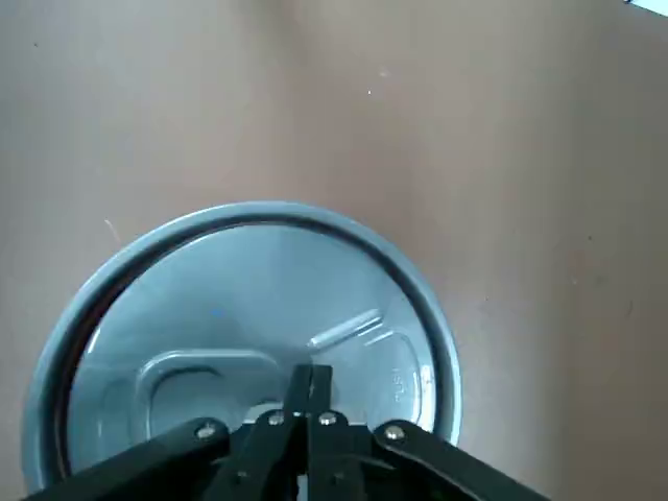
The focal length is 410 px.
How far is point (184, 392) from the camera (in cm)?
15.5
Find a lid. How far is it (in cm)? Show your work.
Pixel: (254, 289)
Opposite edges: (46, 346), (441, 315)
Apparent size = √((441 − 46)² + (346 − 315)²) = 396 px
Real size ≈ 15.1 cm
Distance = focal length × real size ÷ apparent size = 410 × 15.1 ÷ 396 = 15.6 cm
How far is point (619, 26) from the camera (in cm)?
49.6
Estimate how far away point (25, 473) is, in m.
0.13
